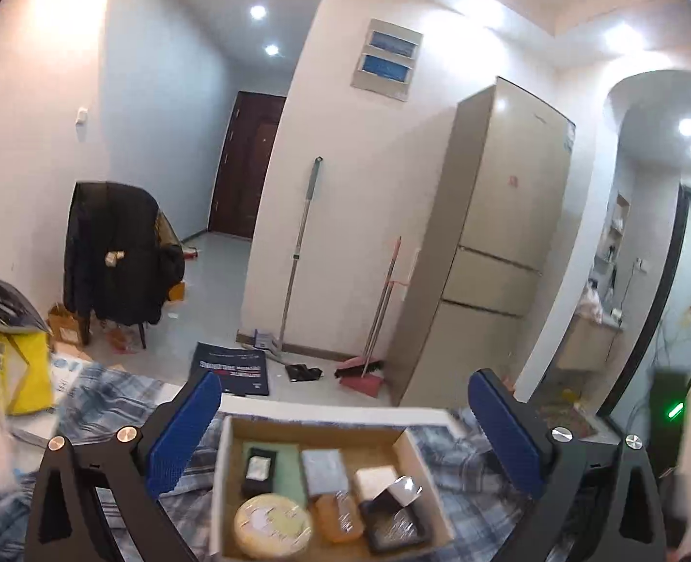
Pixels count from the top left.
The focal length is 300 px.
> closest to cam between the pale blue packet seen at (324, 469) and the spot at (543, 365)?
the pale blue packet seen at (324, 469)
